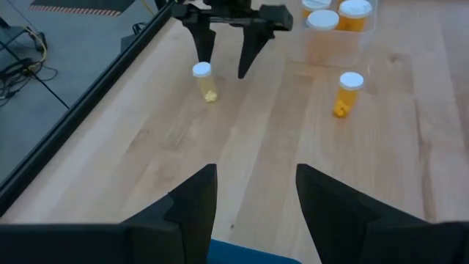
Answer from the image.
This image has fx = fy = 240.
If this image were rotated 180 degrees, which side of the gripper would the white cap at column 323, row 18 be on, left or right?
Left.
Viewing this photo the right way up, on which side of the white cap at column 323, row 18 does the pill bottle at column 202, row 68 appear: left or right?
Left.
